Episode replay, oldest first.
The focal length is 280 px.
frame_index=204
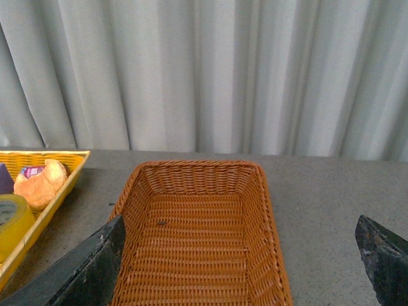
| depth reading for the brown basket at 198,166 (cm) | 53.5 |
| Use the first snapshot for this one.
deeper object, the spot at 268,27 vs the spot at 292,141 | spot at 292,141 |
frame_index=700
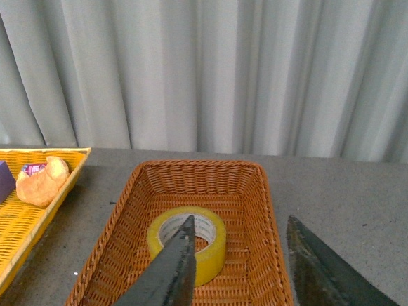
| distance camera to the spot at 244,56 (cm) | 60.9 |
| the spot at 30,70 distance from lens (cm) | 61.8 |
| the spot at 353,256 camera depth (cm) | 42.3 |
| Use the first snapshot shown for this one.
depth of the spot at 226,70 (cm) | 61.4 |
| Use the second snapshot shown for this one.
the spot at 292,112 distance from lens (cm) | 67.4 |
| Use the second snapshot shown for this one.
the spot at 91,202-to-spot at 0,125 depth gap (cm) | 17.2 |
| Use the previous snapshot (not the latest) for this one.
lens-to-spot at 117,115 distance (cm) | 67.7 |
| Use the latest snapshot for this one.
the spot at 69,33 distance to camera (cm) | 57.1 |
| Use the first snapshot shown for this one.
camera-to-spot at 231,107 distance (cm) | 65.6 |
